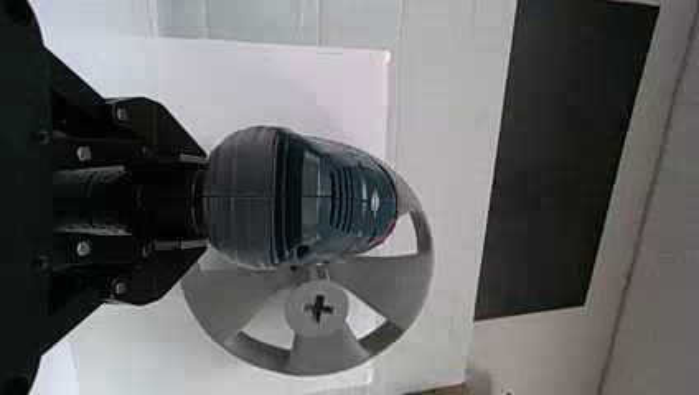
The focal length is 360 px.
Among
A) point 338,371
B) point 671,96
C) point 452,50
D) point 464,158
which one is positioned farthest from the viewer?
point 671,96

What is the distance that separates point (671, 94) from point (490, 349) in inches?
48.13

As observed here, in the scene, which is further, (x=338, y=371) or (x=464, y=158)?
(x=464, y=158)

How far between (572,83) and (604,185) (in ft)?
1.470

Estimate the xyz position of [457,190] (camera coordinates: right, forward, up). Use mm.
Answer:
(357, 1166, 32)

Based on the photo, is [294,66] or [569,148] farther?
[569,148]

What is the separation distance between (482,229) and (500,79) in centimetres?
49.5

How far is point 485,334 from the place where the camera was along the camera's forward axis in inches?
57.46

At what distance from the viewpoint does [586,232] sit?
1435 millimetres

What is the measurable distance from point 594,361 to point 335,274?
188.4 cm

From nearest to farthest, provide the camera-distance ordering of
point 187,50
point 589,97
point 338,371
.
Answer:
1. point 187,50
2. point 338,371
3. point 589,97

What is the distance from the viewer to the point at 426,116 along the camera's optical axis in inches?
42.70

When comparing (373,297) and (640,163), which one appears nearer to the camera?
(373,297)

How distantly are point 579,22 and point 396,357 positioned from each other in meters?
1.300

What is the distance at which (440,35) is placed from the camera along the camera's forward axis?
1.036 metres

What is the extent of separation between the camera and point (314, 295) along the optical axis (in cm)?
32.3

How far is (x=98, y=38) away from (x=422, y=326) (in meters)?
1.205

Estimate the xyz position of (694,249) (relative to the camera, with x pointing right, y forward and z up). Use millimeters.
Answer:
(1348, 1375, -193)

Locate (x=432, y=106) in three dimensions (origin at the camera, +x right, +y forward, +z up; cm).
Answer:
(25.6, 108.2, 28.6)

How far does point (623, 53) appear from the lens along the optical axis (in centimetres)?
123.6

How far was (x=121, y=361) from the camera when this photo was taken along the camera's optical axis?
17.70 inches

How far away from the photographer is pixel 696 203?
134.9 cm

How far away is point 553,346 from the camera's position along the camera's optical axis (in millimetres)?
1589
